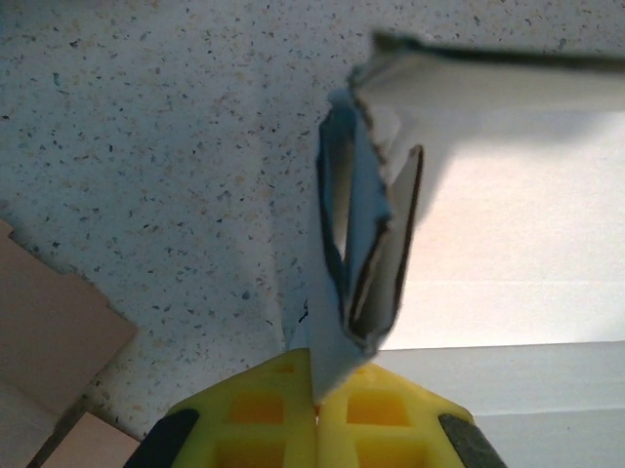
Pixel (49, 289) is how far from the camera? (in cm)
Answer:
From the look of it, pixel (49, 289) is 14.1 centimeters from the camera.
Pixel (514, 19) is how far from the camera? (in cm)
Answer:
From the look of it, pixel (514, 19) is 19.4 centimeters from the camera.
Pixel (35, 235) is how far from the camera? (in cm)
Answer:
From the look of it, pixel (35, 235) is 15.3 centimeters from the camera.
